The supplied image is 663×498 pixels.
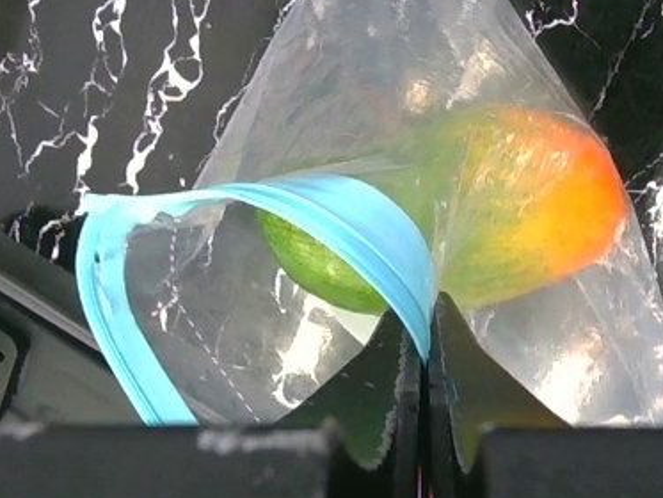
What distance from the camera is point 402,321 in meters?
0.121

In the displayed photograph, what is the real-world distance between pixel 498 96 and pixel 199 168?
16.5cm

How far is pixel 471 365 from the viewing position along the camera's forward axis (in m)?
0.100

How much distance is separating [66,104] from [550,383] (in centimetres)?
30.3

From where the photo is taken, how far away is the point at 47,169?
42.4 cm

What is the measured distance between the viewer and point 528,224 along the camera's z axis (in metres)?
0.214

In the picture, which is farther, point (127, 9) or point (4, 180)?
point (4, 180)

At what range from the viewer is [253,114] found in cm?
36.2

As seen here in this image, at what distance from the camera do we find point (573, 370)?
30.9 centimetres

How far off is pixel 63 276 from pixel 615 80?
0.324 metres

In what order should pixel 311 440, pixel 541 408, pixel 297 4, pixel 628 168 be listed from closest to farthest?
1. pixel 311 440
2. pixel 541 408
3. pixel 628 168
4. pixel 297 4

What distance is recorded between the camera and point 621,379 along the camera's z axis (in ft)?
1.002

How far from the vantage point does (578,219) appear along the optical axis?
0.220 metres

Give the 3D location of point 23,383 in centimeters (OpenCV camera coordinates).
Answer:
(-18.2, 8.0, 45.0)

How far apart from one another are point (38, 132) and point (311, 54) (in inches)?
7.03

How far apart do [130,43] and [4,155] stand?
0.109 meters

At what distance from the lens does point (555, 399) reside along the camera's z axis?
0.313 meters

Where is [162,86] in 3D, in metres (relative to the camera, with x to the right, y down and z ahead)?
(-0.089, -0.088, 0.386)

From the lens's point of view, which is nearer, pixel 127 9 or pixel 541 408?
pixel 541 408

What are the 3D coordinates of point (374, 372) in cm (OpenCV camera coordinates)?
(0.6, 1.7, 9.8)

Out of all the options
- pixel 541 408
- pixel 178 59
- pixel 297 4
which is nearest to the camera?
pixel 541 408

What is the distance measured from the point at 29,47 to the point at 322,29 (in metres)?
0.183

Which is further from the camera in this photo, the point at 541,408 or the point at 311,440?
the point at 541,408
